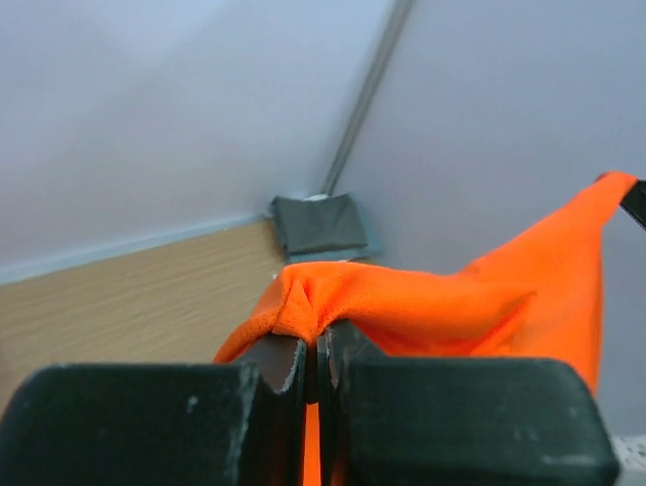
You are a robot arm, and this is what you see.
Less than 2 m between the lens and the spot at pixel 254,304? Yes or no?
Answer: Yes
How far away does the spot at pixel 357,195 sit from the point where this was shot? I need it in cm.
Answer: The spot at pixel 357,195 sits about 117.7 cm away.
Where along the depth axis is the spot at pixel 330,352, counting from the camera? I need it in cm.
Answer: Looks like 8.6 cm.
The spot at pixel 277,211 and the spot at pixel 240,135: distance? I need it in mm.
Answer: Close to 225 mm.
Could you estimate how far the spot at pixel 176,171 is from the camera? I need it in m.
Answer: Estimated at 0.848 m.
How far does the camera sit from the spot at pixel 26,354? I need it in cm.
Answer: The camera is 64.4 cm from the spot at pixel 26,354.
